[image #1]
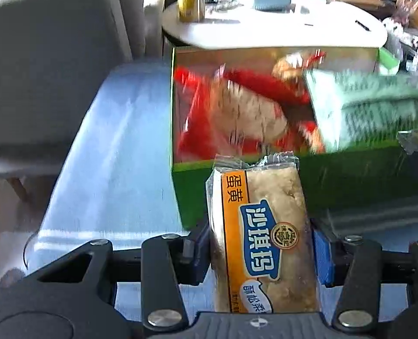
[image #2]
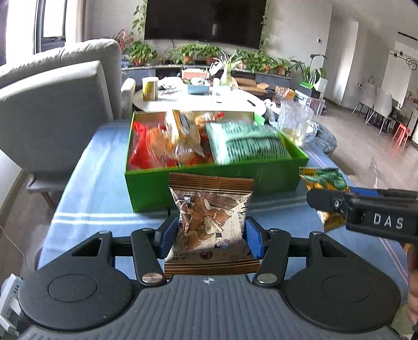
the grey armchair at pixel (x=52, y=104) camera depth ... 41.3 centimetres.
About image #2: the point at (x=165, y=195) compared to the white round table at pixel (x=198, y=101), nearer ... The point at (x=165, y=195).
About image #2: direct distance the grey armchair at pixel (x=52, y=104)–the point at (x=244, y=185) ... 59.7 centimetres.
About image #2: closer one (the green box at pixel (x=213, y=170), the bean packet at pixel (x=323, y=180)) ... The bean packet.
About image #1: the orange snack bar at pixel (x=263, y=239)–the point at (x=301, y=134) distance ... 18.5 centimetres.
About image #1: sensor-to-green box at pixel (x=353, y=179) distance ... 24.9 centimetres.
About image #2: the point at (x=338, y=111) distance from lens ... 320.8 centimetres.
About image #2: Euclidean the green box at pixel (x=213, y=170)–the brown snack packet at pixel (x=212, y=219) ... 13.5 centimetres.
